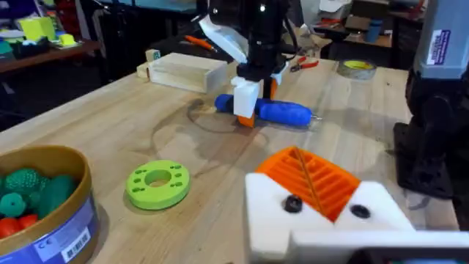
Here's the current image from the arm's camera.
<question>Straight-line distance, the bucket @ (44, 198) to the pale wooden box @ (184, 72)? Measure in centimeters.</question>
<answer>Around 48 cm, point to point.</answer>
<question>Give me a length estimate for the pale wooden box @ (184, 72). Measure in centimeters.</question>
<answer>It measures roughly 21 cm.</answer>
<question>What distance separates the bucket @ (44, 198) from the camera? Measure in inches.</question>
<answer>Roughly 11 in from the viewpoint.</answer>
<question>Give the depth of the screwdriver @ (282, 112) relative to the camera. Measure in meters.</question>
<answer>0.53 m or so.</answer>
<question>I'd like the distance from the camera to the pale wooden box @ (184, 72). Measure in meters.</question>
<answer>0.70 m, roughly.</answer>
